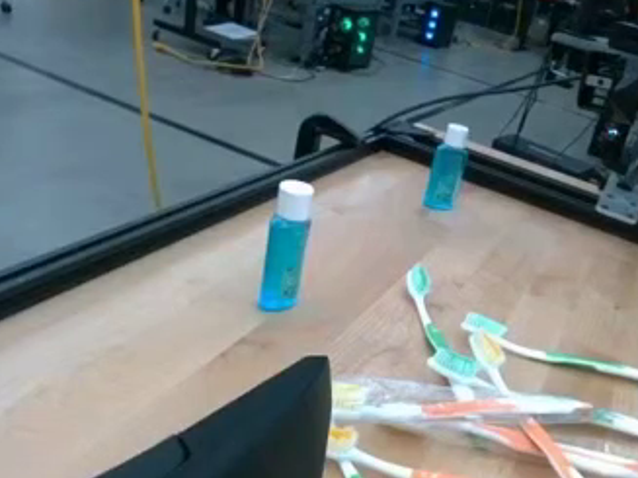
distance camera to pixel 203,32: 480.1 cm
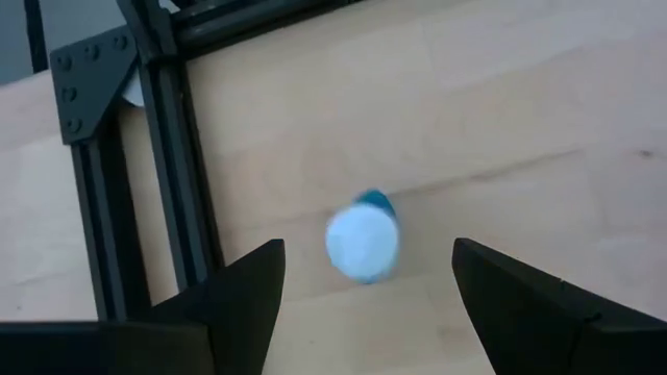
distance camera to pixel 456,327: 18.0 cm
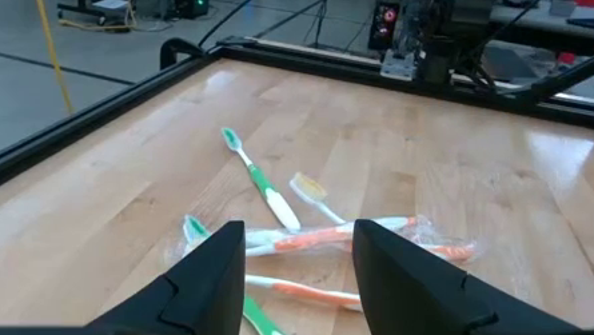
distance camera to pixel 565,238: 40.8 cm
